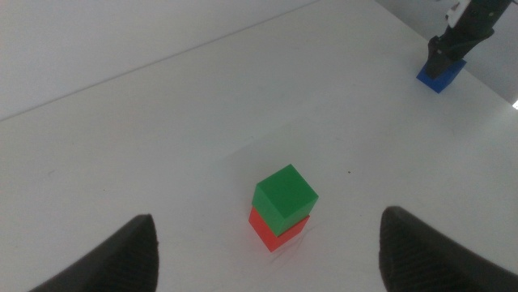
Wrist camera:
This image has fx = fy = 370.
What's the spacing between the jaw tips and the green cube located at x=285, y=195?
0.282 metres

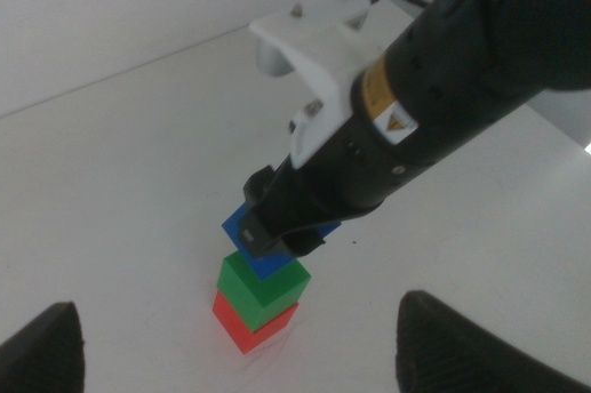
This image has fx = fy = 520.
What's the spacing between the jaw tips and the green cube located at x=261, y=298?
0.268 metres

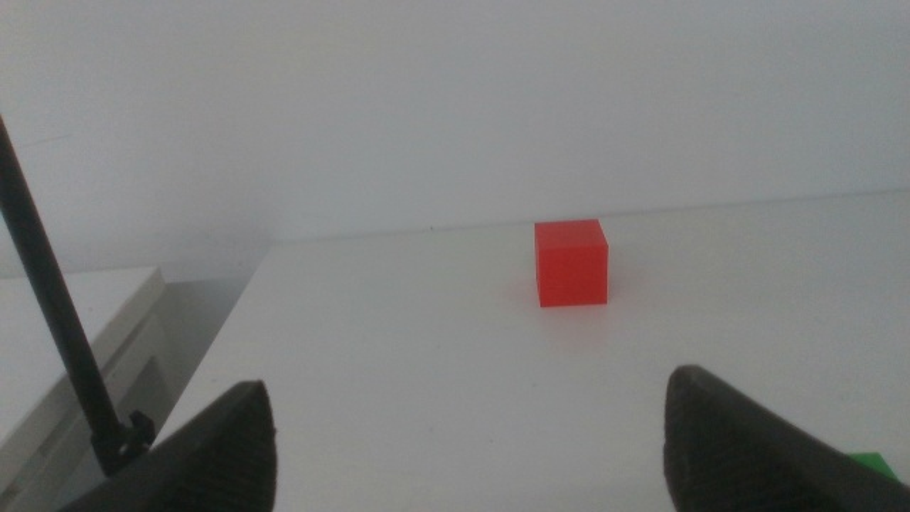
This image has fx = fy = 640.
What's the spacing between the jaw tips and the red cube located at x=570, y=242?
0.397 metres

